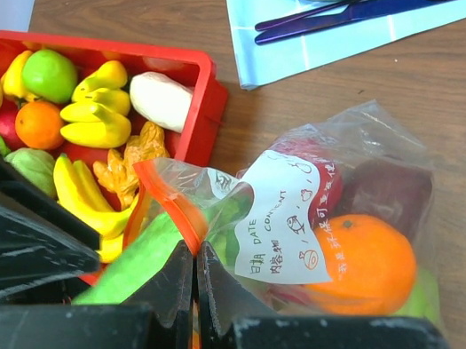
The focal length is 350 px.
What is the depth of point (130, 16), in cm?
51.4
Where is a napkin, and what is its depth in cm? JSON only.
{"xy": [265, 64], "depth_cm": 39.8}
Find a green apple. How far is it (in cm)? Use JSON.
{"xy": [48, 73], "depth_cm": 50.4}
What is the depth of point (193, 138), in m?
0.366
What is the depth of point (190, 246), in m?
0.130
